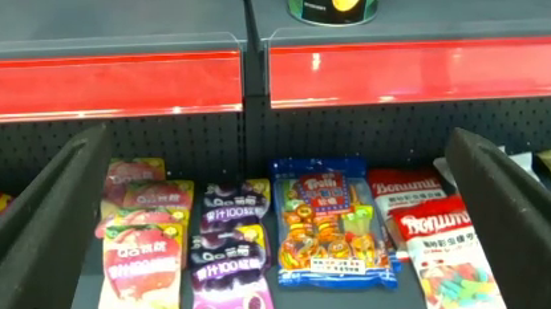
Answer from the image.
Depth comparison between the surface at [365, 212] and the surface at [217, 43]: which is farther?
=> The surface at [365, 212]
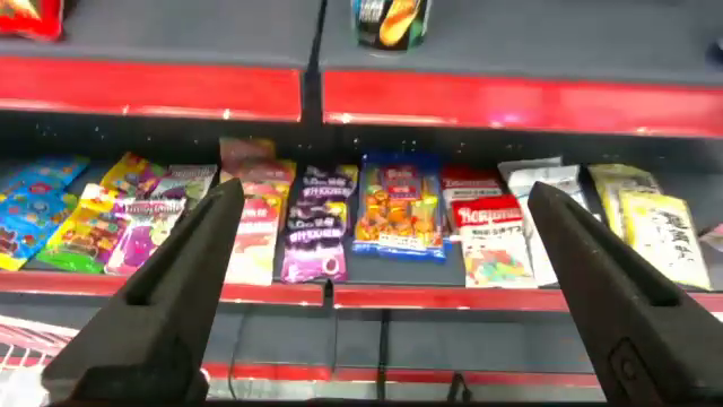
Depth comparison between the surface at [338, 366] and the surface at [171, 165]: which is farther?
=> The surface at [338, 366]
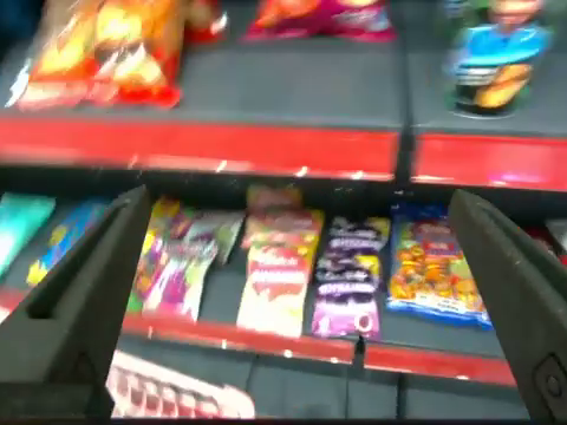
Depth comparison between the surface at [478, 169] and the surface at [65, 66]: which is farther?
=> The surface at [65, 66]
